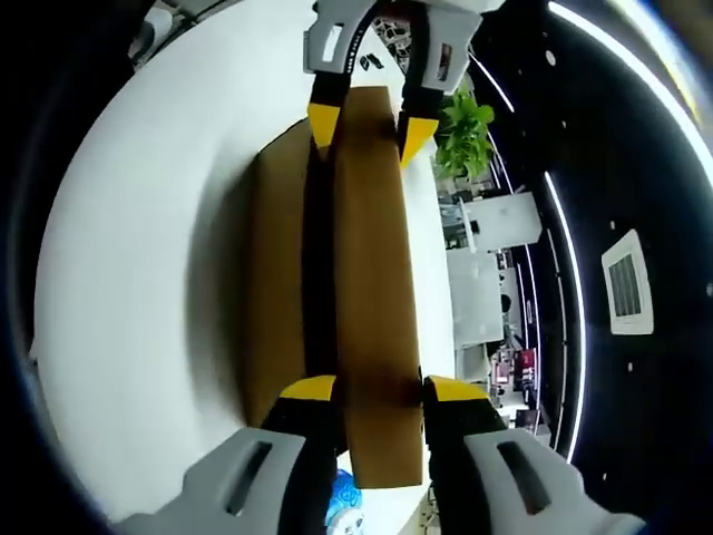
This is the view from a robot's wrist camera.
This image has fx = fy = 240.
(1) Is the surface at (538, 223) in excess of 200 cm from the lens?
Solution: Yes
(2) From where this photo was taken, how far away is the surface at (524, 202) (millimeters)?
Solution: Its depth is about 4451 mm.
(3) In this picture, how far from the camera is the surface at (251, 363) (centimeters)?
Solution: Somewhere near 17.3 cm.
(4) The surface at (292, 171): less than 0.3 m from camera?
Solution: Yes
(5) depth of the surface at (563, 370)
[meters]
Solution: It's roughly 3.460 m from the lens.
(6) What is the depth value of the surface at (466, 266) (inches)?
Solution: Its depth is about 44.1 in.
